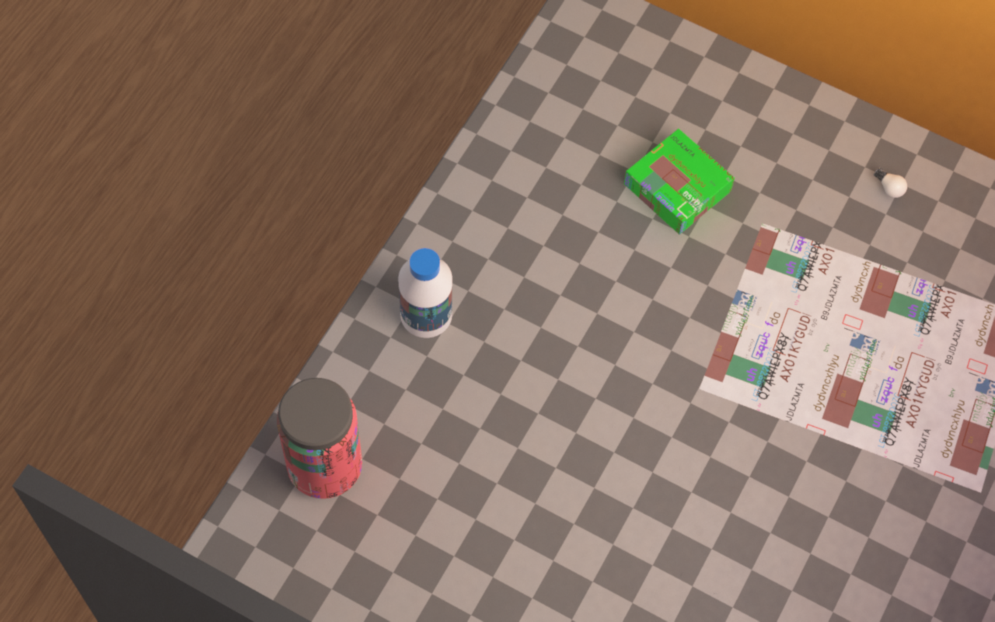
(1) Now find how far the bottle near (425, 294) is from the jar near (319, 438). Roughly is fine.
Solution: 0.2 metres
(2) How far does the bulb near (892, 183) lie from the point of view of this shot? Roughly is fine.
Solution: 1.9 metres
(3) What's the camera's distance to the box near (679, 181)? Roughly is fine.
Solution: 1.9 metres
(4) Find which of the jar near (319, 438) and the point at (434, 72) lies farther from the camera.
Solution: the point at (434, 72)
